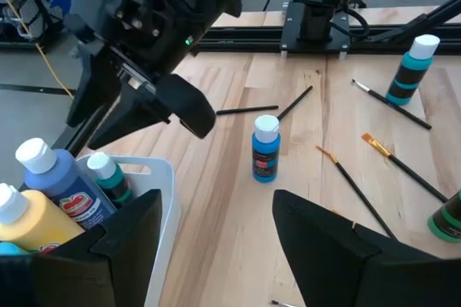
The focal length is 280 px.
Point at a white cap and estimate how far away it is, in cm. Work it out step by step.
Pixel: (35, 154)
Opposite edges: (23, 143), (49, 169)
Apparent span = √((49 − 23)² + (169 − 143)²) = 37 px
True span ≈ 3.3 cm
Depth = focal length × true span / apparent span = 280 × 3.3 / 37 = 25.0 cm
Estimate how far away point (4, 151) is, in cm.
183.9
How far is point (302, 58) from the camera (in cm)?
54.1
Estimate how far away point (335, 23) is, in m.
0.54
